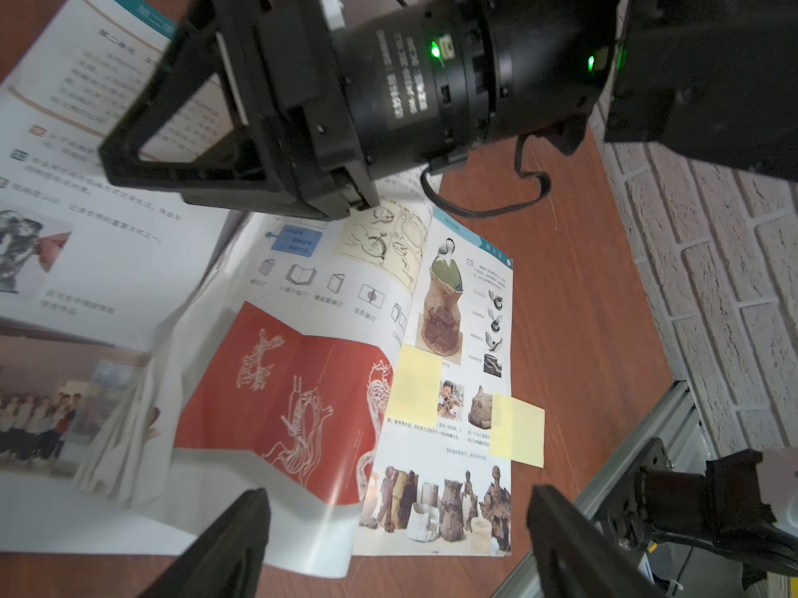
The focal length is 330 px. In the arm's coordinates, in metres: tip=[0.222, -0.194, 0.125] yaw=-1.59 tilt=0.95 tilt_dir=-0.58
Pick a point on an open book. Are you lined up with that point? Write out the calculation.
Open book: pixel (292, 403)
Spot straight below the gripper: (325, 466)
Gap right in the picture ~ -0.010 m
Gap up in the picture ~ 0.023 m
Picture right, in the arm's axes = (cos(yaw), sin(yaw)) = (cos(-1.59), sin(-1.59)) = (-0.019, -1.000)
Picture up, in the arm's axes = (-sin(yaw), cos(yaw)) = (1.000, -0.019)
Move = gap right * picture right + gap up * picture up = -0.010 * (-0.019, -1.000) + 0.023 * (1.000, -0.019) = (0.023, 0.010) m
New position = tip + move = (0.222, -0.194) + (0.023, 0.010) = (0.245, -0.184) m
Distance to move = sqrt(0.023**2 + 0.010**2) = 0.025 m
Lined up (within 0.02 m)? 0.025 >= 0.02, so no
